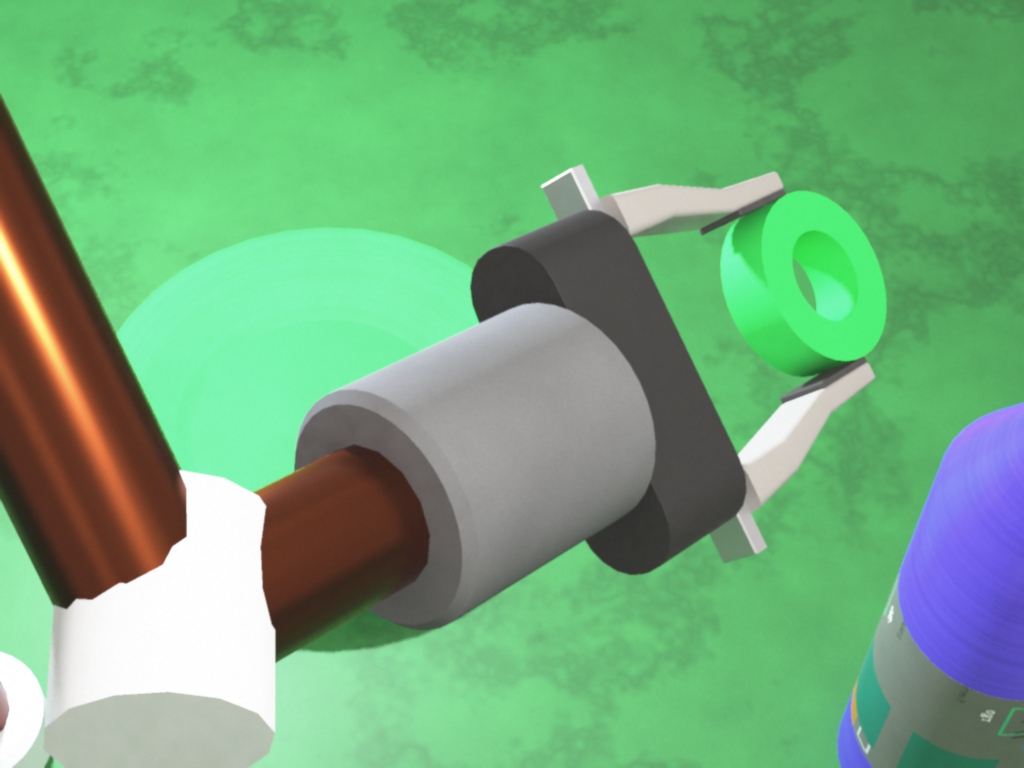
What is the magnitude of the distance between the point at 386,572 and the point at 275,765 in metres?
0.431

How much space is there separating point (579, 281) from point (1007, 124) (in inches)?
25.73

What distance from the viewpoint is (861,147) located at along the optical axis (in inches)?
42.61

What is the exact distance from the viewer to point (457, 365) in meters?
0.476

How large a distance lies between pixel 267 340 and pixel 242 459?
0.255 feet

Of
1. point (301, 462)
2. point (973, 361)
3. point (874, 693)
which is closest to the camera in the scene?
point (301, 462)

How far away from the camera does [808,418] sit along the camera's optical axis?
1.888ft

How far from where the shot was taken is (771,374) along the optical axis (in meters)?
0.987

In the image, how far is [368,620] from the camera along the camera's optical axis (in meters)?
0.899

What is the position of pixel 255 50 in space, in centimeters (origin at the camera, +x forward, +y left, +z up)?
(112.2, 15.9, 20.7)

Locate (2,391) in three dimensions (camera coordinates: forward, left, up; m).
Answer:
(0.399, 0.113, -0.002)

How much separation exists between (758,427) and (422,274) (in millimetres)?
203

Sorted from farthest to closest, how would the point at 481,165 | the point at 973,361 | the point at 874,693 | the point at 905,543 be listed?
1. the point at 481,165
2. the point at 973,361
3. the point at 905,543
4. the point at 874,693

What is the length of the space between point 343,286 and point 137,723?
61.7cm

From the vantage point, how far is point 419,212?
41.31 inches

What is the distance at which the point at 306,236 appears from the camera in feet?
3.318

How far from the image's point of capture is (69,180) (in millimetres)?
1060

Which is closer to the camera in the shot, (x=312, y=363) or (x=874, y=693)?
(x=874, y=693)

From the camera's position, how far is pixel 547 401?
47.7 cm

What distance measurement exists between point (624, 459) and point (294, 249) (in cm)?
54.6

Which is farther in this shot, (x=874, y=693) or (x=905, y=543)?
(x=905, y=543)

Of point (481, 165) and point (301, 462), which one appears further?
point (481, 165)

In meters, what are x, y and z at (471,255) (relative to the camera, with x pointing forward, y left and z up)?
(1.032, 0.023, 0.073)
